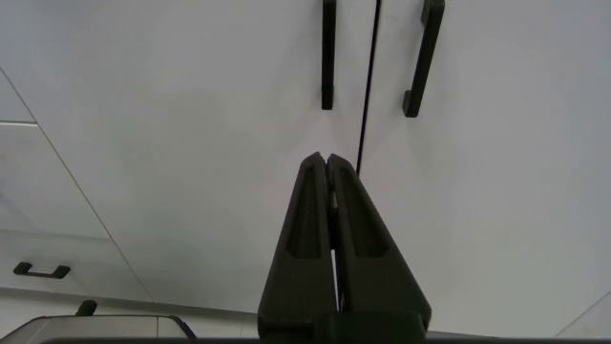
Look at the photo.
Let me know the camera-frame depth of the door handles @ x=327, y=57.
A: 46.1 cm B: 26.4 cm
B
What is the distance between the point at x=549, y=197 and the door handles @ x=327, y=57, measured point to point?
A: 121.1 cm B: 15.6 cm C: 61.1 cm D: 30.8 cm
D
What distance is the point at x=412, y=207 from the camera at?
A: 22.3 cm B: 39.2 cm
B
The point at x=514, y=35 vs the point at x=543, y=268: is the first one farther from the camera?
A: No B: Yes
A
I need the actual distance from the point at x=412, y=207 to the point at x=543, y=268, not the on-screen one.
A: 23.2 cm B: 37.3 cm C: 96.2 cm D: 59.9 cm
A
